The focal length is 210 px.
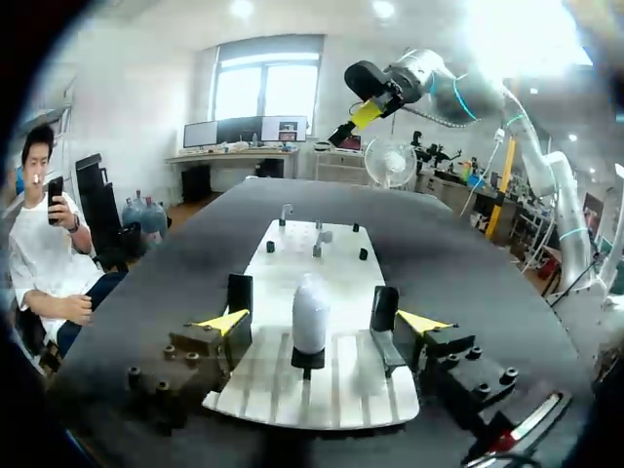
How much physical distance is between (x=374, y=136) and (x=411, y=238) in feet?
8.438

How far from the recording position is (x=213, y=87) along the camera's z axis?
83.19 inches

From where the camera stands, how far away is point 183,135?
220.0 centimetres

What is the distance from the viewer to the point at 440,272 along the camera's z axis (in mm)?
254

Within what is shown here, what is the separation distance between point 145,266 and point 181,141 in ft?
9.873

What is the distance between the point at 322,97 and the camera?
2.243 m

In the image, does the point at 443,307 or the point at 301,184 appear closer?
the point at 443,307

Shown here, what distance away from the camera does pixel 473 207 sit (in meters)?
1.383

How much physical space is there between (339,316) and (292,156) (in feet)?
7.287

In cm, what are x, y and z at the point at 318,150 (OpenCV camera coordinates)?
(-3.2, -96.3, 211.0)

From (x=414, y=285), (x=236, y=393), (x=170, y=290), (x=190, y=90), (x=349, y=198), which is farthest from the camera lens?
(x=190, y=90)

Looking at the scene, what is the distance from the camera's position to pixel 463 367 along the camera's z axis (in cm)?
5.0

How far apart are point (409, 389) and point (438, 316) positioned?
0.320 feet

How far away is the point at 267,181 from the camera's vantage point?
63.0cm

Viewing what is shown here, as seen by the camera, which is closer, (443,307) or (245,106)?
(443,307)

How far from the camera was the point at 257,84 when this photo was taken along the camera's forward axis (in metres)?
2.217

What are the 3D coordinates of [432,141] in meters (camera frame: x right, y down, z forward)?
(1.559, -1.355, 2.343)

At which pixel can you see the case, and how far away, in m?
(310, 310), 0.115 m
